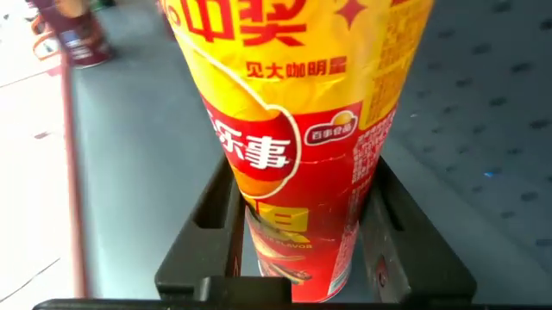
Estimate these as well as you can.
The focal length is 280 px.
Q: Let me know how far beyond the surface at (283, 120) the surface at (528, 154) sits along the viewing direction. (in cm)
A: 12.2 centimetres
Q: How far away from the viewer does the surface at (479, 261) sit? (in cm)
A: 20.8 centimetres
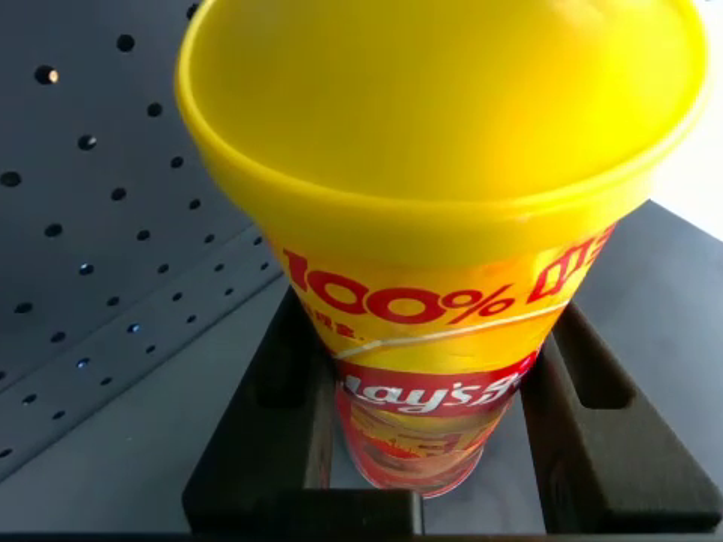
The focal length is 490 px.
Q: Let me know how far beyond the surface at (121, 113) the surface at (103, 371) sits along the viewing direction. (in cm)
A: 5.6 centimetres
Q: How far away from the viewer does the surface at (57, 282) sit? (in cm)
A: 20.6 centimetres
